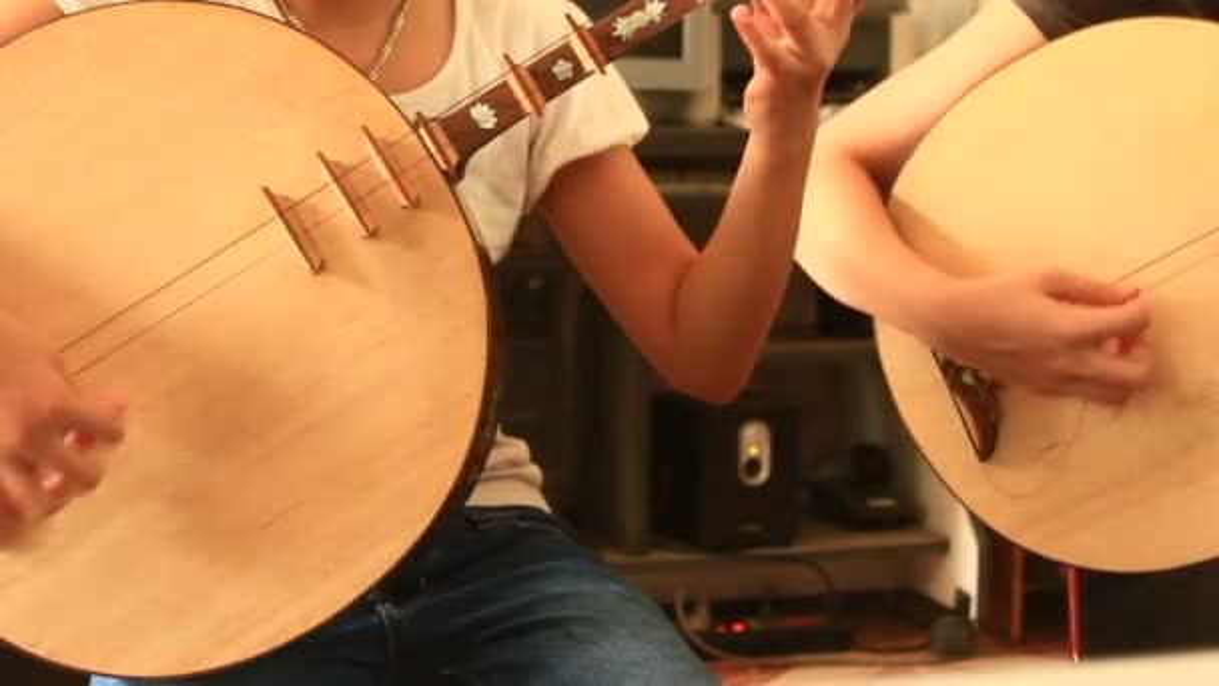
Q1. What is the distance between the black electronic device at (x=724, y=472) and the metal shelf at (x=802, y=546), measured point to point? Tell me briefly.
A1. approx 0.17 m

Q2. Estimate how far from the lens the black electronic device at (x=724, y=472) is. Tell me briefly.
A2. Somewhere near 3.16 m.

